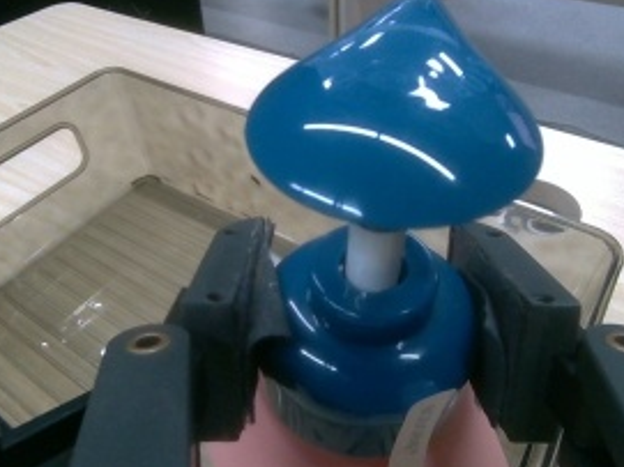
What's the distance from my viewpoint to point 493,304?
about 3.2 inches

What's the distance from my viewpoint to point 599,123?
about 61.0 inches

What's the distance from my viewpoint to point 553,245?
about 7.3 inches

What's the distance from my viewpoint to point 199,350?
about 2.8 inches

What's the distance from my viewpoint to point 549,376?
about 2.9 inches

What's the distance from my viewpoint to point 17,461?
about 2.4 inches

